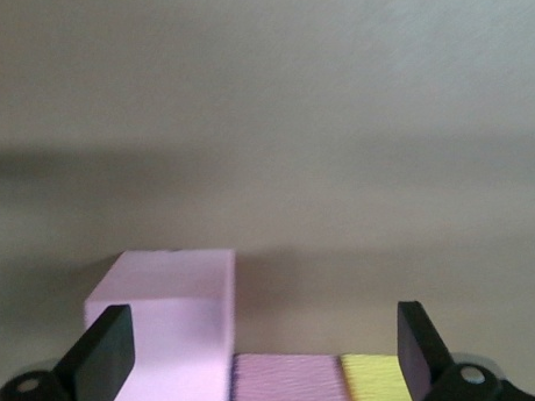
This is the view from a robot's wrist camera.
(1) If this photo were turned upside down, would the yellow block at pixel column 378, row 389 show up to the right or left of the pale pink block at pixel column 283, row 387?
Solution: Left
(2) If columns are counted from the image's left edge, is the yellow block at pixel column 378, row 389's column number minus the pale pink block at pixel column 283, row 387's negative or positive?
Solution: Positive
